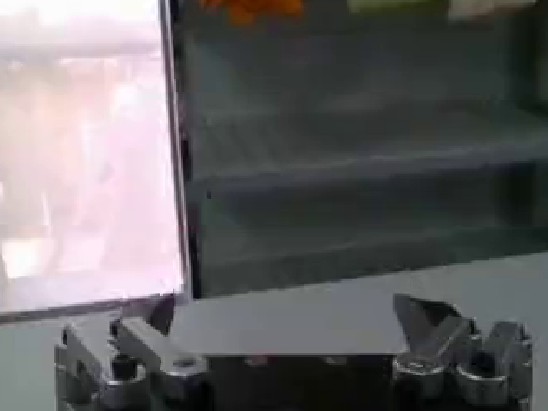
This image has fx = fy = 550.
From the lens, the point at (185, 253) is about 1.4 m away.
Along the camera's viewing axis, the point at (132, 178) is 1.6 m out.
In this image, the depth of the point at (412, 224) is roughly 1.6 m.
